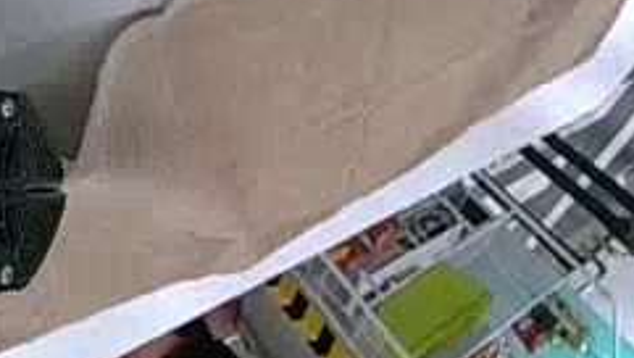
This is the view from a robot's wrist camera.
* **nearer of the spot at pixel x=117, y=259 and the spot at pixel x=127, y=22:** The spot at pixel x=127, y=22
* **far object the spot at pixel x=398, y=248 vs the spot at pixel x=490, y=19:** The spot at pixel x=398, y=248
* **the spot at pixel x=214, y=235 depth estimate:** 49.2 centimetres
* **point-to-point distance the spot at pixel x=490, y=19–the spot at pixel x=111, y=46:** 36.4 centimetres
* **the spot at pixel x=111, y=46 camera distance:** 29.0 centimetres
